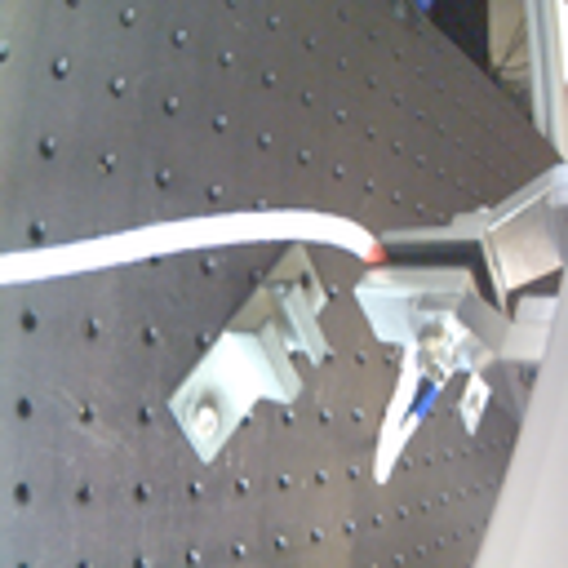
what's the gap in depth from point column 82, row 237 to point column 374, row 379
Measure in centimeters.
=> roughly 9.6 centimeters
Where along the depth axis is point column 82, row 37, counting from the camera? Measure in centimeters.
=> roughly 16.7 centimeters
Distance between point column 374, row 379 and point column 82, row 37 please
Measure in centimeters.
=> roughly 20.2 centimeters
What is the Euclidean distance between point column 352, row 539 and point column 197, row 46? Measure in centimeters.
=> roughly 21.3 centimeters
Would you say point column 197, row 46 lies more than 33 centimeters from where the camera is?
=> no
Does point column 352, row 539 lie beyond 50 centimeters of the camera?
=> no
